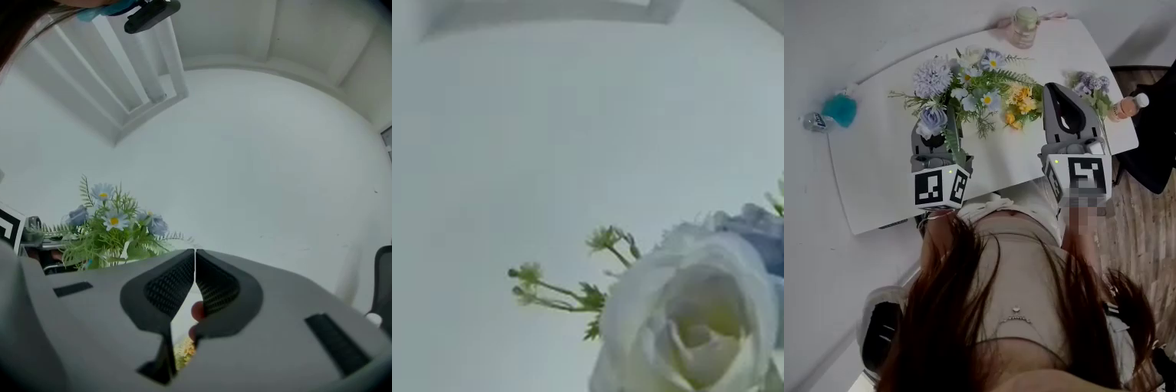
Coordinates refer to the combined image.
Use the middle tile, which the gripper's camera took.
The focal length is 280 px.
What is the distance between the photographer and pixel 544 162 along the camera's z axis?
574mm

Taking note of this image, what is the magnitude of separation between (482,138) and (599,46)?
38.7 centimetres

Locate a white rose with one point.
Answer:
[689,361]

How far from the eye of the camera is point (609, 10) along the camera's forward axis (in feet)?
2.676

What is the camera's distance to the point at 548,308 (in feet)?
1.523

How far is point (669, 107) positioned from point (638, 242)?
372 mm

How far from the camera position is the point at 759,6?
143.2cm

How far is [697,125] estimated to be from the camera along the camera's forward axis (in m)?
0.681

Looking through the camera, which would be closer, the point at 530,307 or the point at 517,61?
the point at 530,307

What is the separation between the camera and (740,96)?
774mm

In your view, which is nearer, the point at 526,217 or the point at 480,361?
the point at 480,361

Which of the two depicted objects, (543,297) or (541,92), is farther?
(541,92)

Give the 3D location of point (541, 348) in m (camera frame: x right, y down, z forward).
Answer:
(-0.090, 0.237, 0.436)

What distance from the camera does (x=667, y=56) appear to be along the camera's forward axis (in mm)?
776

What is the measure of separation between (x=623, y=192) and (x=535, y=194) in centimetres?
16.5

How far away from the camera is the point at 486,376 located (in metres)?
0.411

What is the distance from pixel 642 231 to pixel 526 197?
8.72 inches

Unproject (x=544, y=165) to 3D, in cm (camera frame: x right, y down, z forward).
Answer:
(-8.2, -5.7, 57.1)
